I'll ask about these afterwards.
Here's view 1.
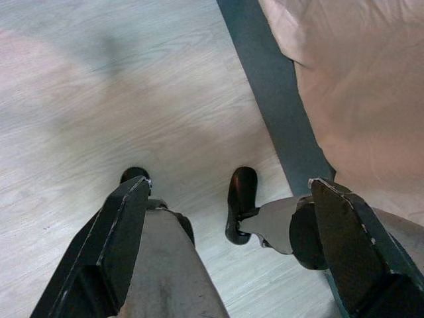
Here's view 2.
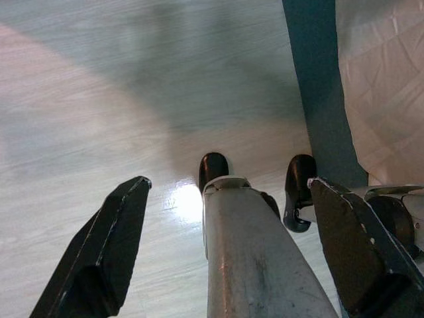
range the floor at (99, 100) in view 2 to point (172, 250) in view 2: 0.377 m
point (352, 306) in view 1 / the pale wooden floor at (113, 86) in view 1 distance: 0.583 m
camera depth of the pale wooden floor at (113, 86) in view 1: 0.566 m
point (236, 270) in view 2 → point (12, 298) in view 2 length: 0.701 m
